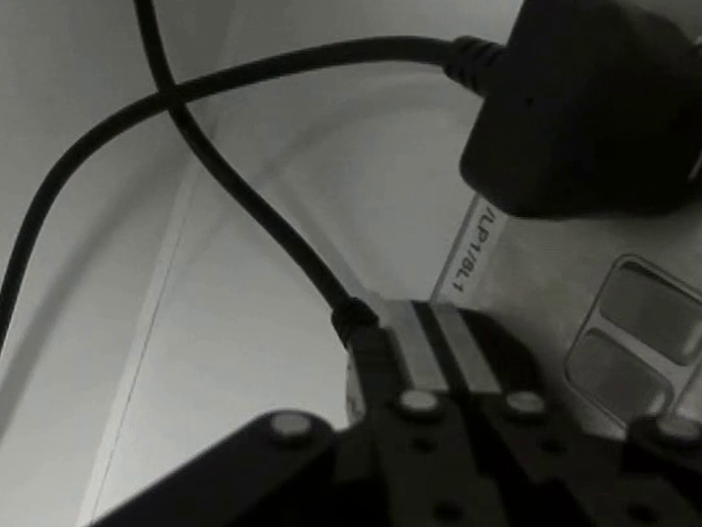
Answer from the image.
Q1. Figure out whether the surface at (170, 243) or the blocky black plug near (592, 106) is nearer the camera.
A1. The blocky black plug near (592, 106)

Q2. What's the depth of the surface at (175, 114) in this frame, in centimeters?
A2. 30.4 cm

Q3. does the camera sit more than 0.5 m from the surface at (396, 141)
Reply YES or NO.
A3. NO

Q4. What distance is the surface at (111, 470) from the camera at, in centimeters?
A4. 42.9 cm

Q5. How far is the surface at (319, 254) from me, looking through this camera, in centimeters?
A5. 29.9 cm

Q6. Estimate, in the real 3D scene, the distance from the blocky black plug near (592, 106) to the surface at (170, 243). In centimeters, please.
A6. 24.4 cm

